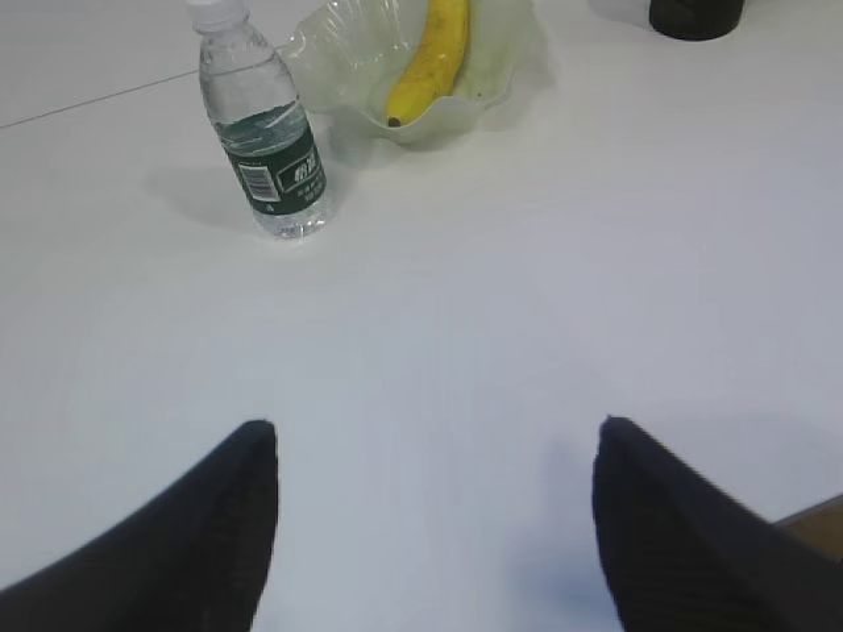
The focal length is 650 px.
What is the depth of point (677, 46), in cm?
57.7
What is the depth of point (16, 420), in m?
0.409
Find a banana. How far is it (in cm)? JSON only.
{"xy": [428, 78], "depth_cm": 52.7}
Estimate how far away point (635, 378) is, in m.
0.374
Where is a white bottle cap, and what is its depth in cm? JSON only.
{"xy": [212, 20], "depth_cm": 35.9}
